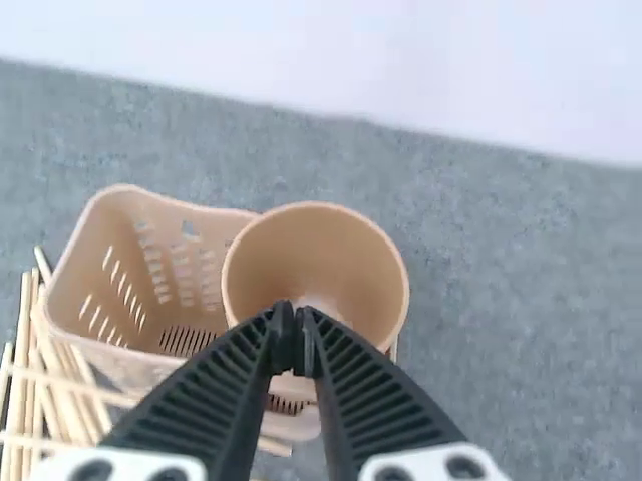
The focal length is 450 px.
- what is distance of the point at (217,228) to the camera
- 22.7 centimetres
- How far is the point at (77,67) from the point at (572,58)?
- 47.1 centimetres
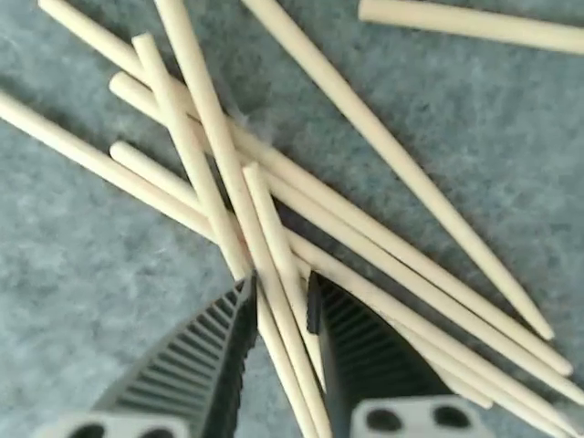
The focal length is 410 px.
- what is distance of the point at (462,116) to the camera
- 11.3 centimetres
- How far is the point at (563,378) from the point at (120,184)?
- 16.1 centimetres
